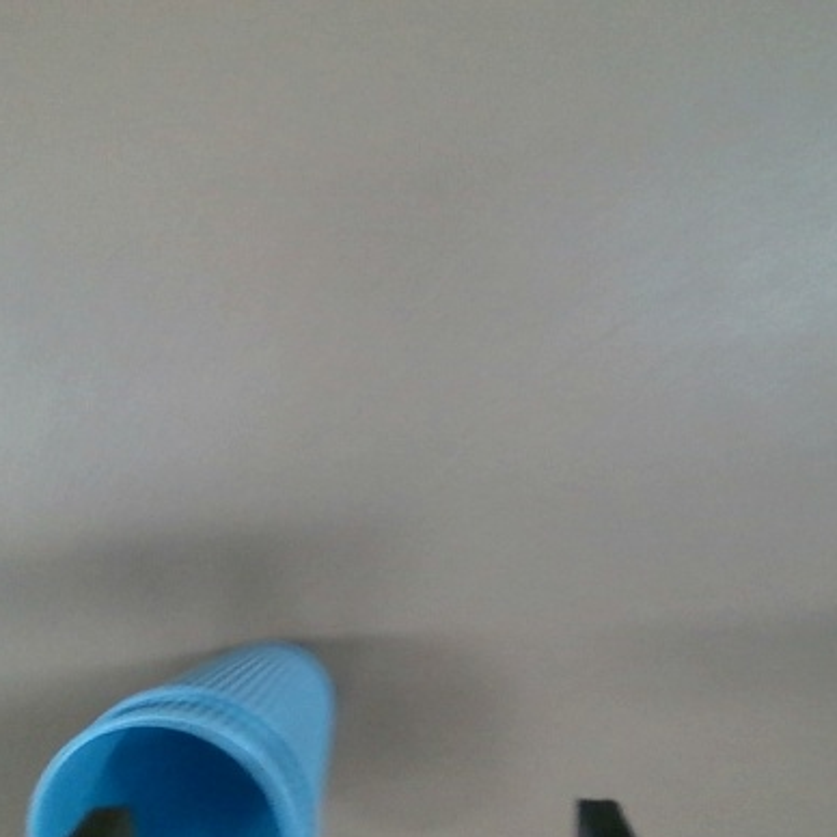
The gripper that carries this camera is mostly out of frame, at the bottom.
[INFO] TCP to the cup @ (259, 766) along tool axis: 7 cm
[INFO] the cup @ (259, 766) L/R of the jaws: Left
